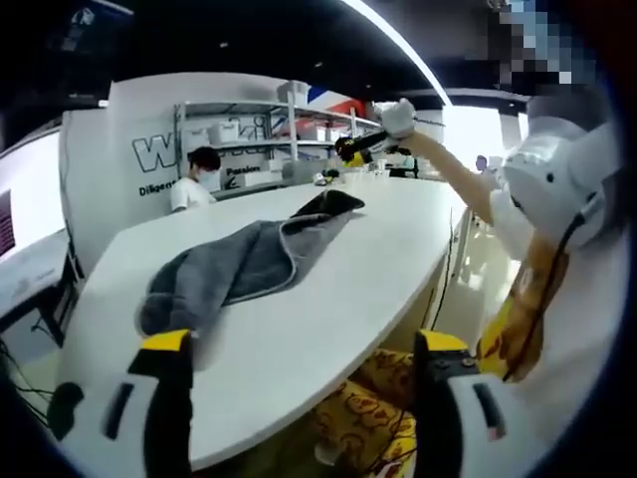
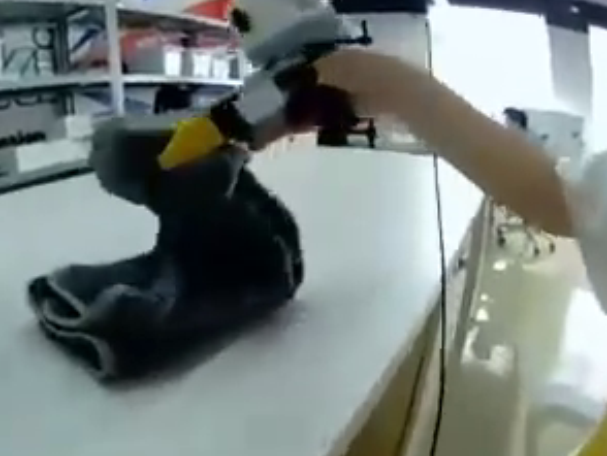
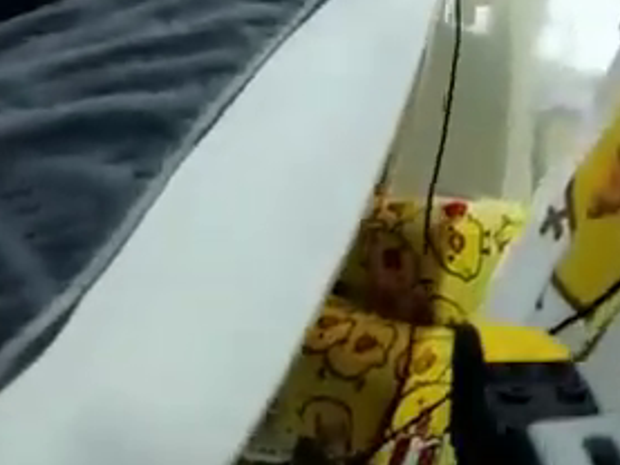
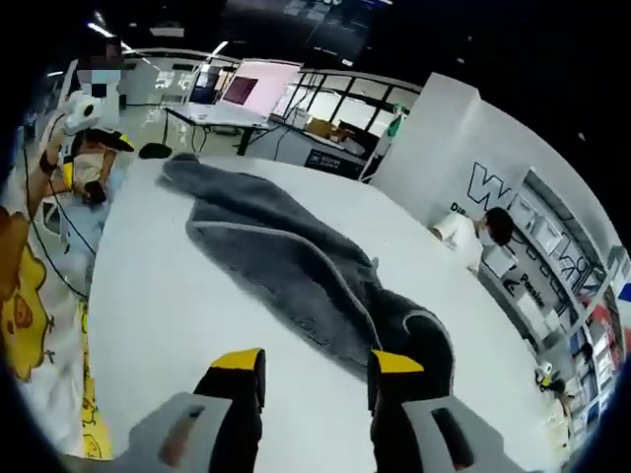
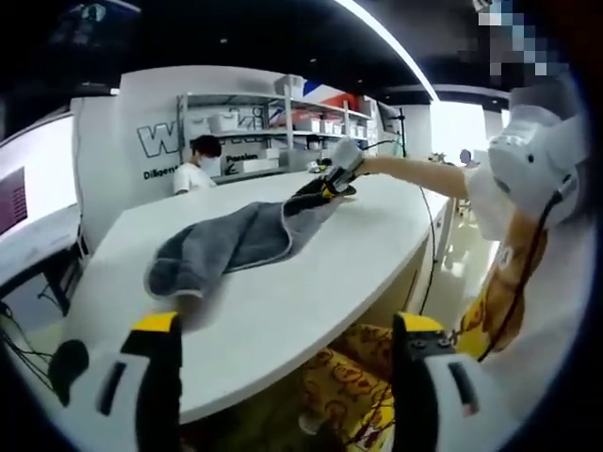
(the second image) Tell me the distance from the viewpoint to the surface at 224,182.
about 31.5cm

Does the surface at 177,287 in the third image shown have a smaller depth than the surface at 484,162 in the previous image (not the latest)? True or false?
true

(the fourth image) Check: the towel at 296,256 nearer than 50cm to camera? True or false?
true

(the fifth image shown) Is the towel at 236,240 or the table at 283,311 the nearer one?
the table

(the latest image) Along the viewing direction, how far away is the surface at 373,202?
about 63.1cm

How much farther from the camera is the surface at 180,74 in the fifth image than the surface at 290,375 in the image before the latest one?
201.0cm

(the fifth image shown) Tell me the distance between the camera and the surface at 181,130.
about 256.3cm

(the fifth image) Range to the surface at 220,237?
about 33.8cm

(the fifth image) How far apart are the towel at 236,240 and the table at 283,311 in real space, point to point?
about 19.1cm

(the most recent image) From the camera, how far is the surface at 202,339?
about 16.9cm

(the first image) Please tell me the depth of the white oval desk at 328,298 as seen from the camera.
about 27.7cm

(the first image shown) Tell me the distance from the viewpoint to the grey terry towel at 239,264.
about 35.0cm

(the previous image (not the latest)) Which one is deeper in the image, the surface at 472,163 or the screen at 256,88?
the surface at 472,163

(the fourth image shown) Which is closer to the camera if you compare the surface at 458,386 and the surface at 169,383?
the surface at 169,383

